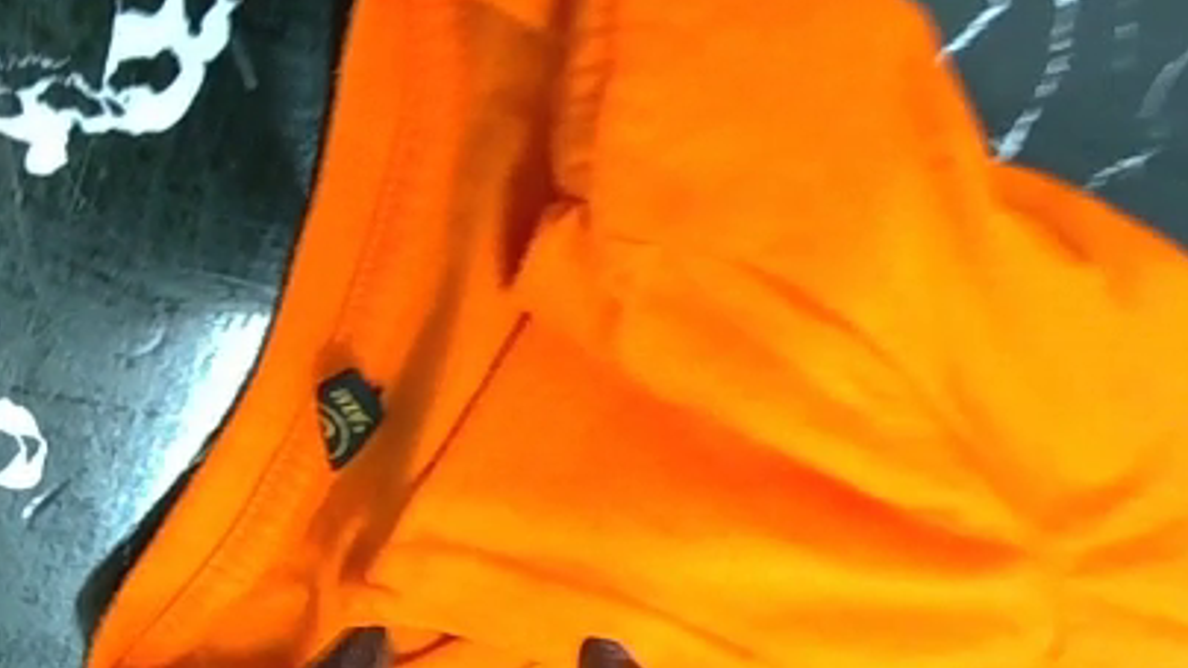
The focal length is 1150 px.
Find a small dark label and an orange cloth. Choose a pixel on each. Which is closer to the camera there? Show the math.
Small dark label: pixel (348, 395), depth: about 20.9 cm
Orange cloth: pixel (995, 528), depth: about 26.9 cm
Depths: 20.9 < 26.9
Answer: small dark label
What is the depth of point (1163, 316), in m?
0.260
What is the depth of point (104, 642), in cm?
22.1
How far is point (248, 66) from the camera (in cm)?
18.7
